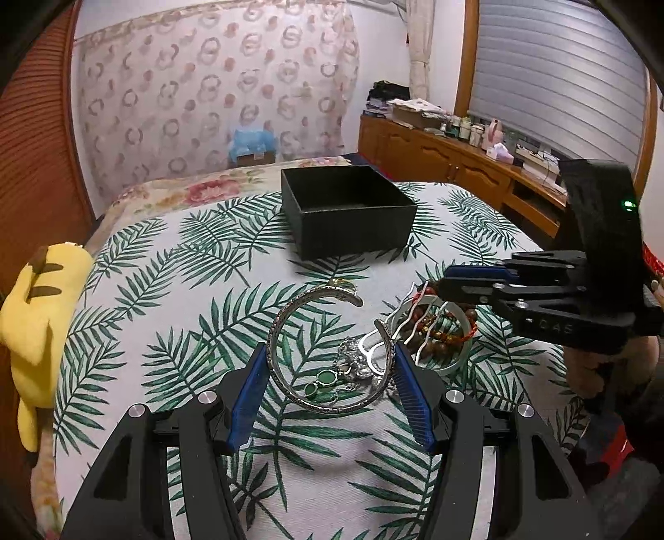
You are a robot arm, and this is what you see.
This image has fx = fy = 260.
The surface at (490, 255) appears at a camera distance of 303 mm.
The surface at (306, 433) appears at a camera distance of 142 mm.
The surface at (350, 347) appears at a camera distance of 189 mm.
